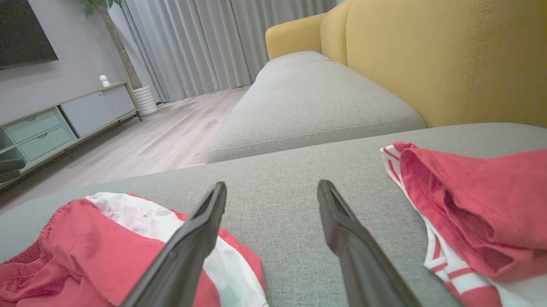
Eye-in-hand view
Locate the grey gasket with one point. not found
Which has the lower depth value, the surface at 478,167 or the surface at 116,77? surface at 478,167
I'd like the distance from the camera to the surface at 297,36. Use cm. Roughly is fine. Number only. 250
